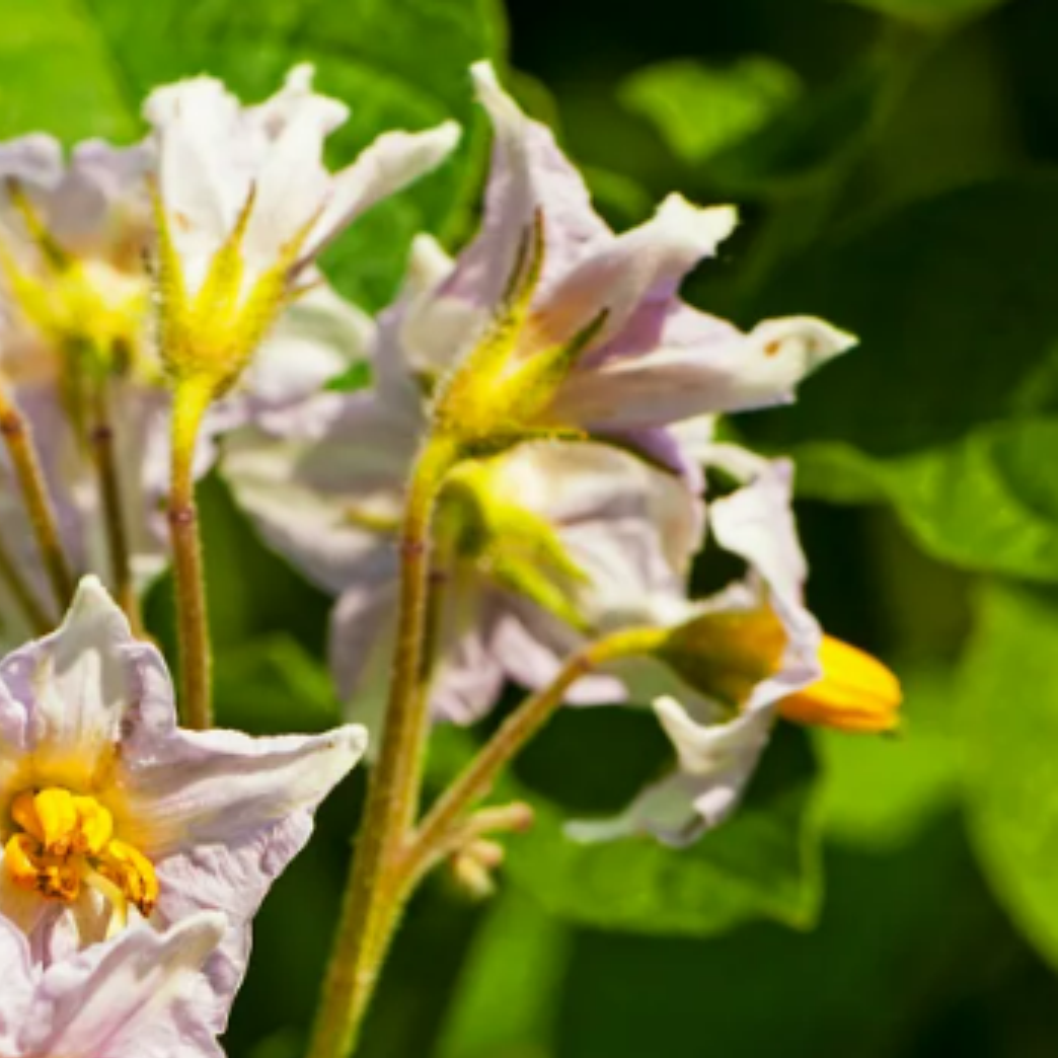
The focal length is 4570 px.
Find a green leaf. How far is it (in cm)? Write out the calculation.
Position in the image: (658, 871)
Opposite edges: (512, 840), (819, 861)
Size in the image = √((819 − 512)² + (861 − 840)²) = 308 px
Physical size ≈ 1.7 cm
Depth = focal length × physical size / size in the image = 4570 × 1.7 / 308 = 25.2 cm
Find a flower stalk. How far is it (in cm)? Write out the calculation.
Position in the image: (190, 557)
Opposite edges: (183, 381), (196, 728)
Size in the image = √((196 − 183)² + (728 − 381)²) = 347 px
Physical size ≈ 1.7 cm
Depth = focal length × physical size / size in the image = 4570 × 1.7 / 347 = 22.4 cm
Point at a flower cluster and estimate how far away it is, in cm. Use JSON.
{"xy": [31, 506], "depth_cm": 23.6}
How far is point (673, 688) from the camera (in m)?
0.246
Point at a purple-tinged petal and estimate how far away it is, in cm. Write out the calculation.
Position in the image: (700, 375)
Opposite edges: (554, 411), (852, 342)
Size in the image = √((852 − 554)² + (411 − 342)²) = 306 px
Physical size ≈ 1.6 cm
Depth = focal length × physical size / size in the image = 4570 × 1.6 / 306 = 23.9 cm
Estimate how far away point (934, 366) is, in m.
0.274
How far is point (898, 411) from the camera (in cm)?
27.4
